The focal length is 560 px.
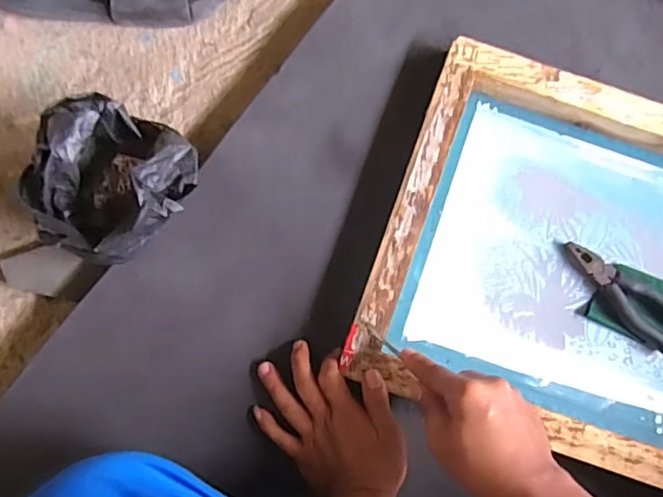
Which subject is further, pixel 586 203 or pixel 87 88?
pixel 87 88

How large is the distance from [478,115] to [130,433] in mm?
485

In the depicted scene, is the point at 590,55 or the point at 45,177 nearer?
the point at 45,177

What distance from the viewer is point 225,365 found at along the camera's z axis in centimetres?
56.1

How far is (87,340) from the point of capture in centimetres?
55.5

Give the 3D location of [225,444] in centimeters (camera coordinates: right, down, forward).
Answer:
(-10.2, 19.4, 54.3)

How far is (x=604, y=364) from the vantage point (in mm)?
549

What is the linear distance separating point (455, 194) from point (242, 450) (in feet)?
1.118

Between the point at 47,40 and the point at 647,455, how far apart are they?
0.760 metres

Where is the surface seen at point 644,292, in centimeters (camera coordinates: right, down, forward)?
(32.0, 4.6, 54.5)

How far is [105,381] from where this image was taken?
1.805ft

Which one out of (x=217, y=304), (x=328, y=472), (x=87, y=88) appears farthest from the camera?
(x=87, y=88)

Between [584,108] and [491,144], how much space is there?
3.87 inches

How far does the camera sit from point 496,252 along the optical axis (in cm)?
57.6

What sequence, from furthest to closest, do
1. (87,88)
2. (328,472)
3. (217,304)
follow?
(87,88)
(217,304)
(328,472)

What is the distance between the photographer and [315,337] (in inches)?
22.13

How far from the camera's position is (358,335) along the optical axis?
1.744 feet

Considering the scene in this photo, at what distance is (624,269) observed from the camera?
0.561 m

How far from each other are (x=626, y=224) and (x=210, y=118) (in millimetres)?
470

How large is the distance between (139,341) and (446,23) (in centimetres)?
47.0

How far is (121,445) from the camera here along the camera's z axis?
21.14 inches

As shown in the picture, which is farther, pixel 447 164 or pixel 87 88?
pixel 87 88

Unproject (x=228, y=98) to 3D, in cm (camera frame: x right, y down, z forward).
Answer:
(-11.4, -16.7, 64.7)
